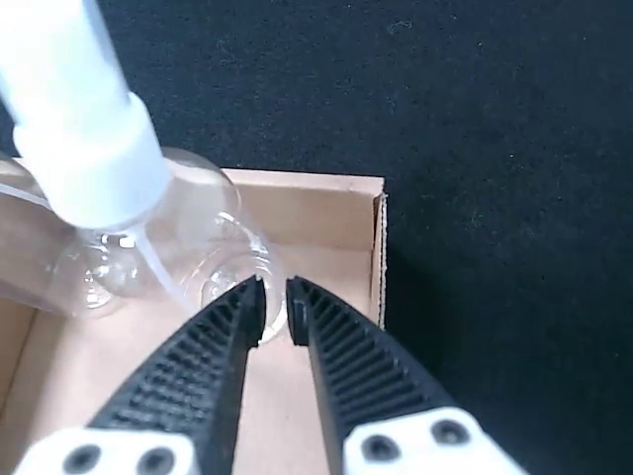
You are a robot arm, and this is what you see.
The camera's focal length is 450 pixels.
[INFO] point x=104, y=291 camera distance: 0.204 metres.
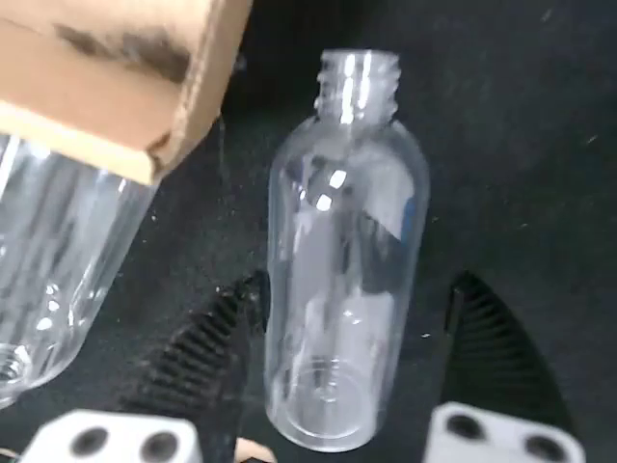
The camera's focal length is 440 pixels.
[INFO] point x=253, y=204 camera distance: 0.138 metres.
